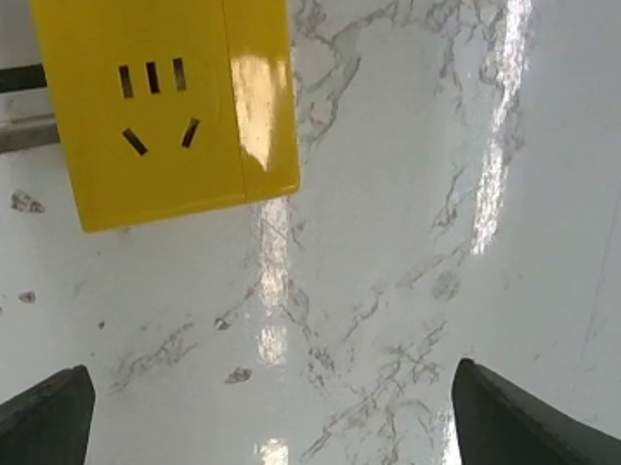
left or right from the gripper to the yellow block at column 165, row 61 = left
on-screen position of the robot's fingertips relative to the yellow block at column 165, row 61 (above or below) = below
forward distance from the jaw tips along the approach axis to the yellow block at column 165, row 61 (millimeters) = 63
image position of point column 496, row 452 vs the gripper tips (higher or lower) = lower
